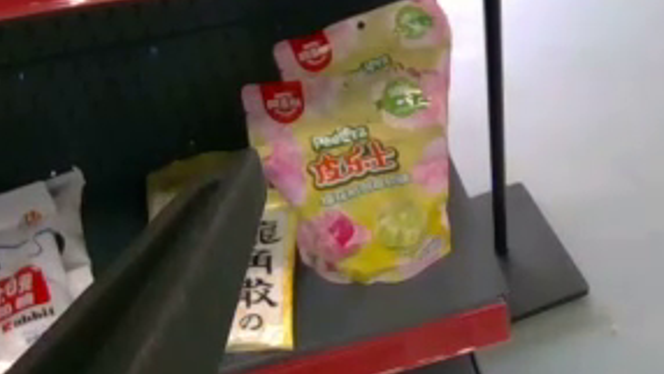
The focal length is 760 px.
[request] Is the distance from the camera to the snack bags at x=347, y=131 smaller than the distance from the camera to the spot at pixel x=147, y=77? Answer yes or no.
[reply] Yes
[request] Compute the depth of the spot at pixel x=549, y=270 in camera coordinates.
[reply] Approximately 137.9 centimetres
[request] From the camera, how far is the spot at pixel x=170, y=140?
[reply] Approximately 90.7 centimetres
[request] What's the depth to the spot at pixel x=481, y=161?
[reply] Approximately 166.7 centimetres
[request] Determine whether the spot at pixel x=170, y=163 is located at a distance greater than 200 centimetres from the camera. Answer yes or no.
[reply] No
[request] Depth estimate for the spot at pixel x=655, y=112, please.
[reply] Approximately 170.8 centimetres
